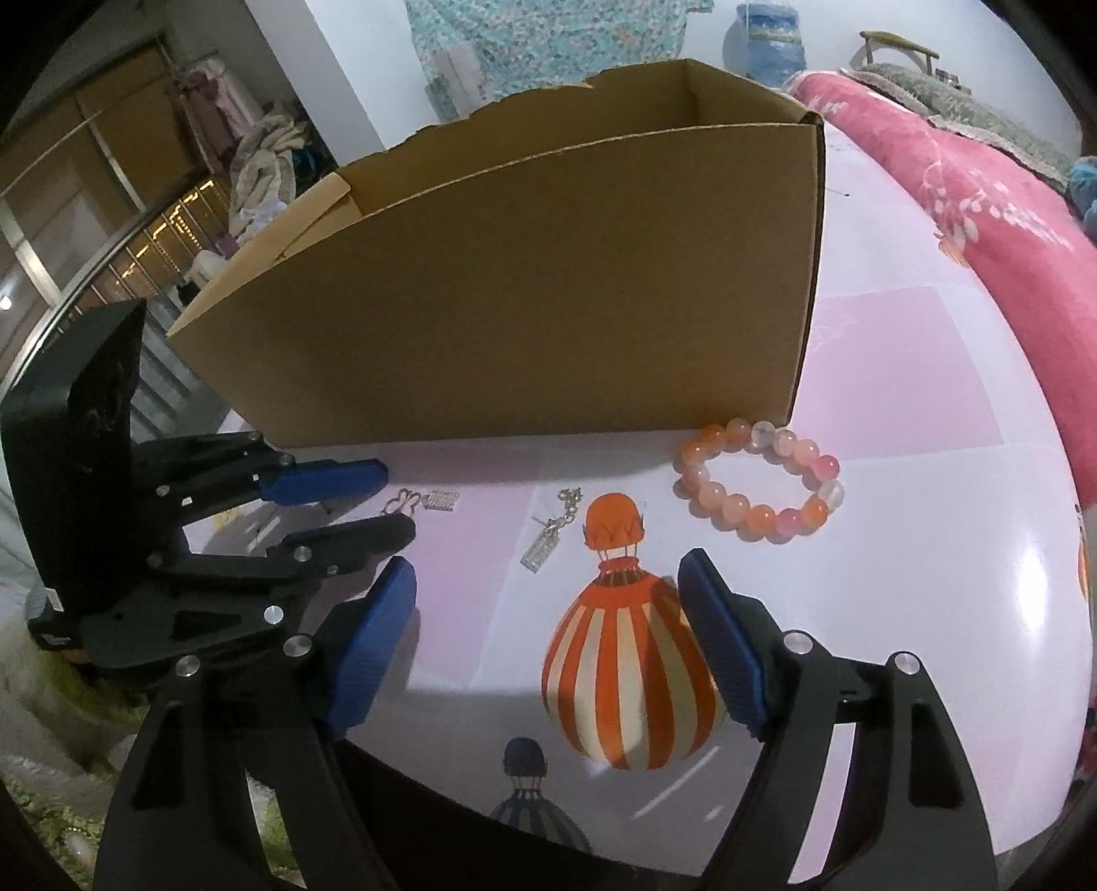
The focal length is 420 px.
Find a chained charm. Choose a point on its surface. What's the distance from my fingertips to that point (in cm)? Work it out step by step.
Where the fingertips would meet: pixel (547, 568), depth ≈ 12.9 cm
Chained charm: pixel (549, 535), depth ≈ 15.2 cm
Ahead = object depth − fingertip depth = 15.2 − 12.9 = 2.3 cm
Right of the fingertips ≈ 0.1 cm
Down from the fingertips ≈ -0.6 cm
Straight-line distance = √(ahead² + right² + down²) = √(2.3² + 0.1² + (-0.6)²) = 2.4 cm
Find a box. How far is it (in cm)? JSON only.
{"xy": [549, 288], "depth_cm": 11.0}
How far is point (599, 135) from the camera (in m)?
0.23
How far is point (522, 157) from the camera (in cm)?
25.3
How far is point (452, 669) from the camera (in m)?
0.13
